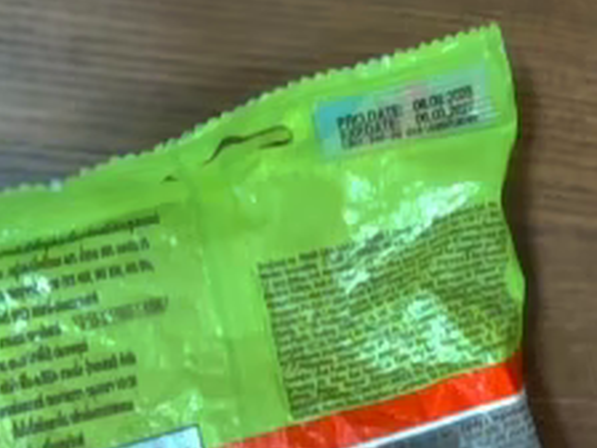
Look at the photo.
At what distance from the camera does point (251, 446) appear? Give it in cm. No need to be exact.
approximately 19 cm
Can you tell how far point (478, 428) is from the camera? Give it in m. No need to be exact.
approximately 0.19 m
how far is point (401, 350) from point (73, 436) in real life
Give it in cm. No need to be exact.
approximately 7 cm
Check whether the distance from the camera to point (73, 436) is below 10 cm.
nope
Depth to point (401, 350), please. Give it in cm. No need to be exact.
approximately 19 cm
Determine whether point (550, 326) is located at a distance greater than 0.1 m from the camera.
yep
